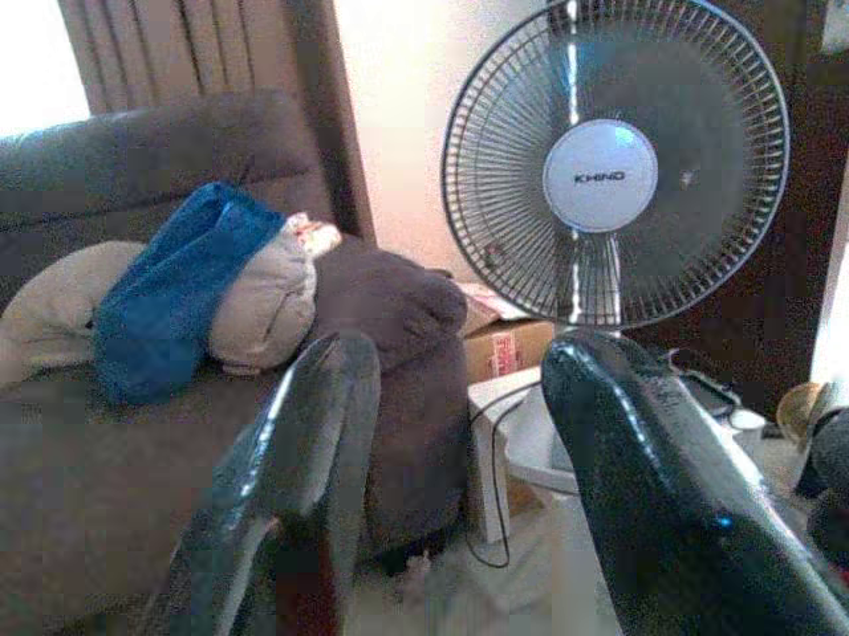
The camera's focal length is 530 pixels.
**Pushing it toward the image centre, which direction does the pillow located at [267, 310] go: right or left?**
Right.

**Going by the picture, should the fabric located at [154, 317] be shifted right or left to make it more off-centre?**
Left.

